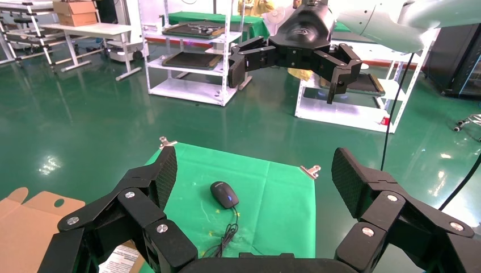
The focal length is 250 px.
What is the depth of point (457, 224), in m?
0.092
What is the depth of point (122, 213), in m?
0.101
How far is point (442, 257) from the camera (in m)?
0.087
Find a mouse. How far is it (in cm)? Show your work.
Pixel: (221, 190)
Edge pixels: (215, 182), (232, 206)
Size in the image = sqrt((232 - 215)^2 + (206 - 182)^2) = 29 px
Real size: about 9.2 cm
Depth = focal length * real size / size in the image = 250 * 9.2 / 29 = 79.3 cm
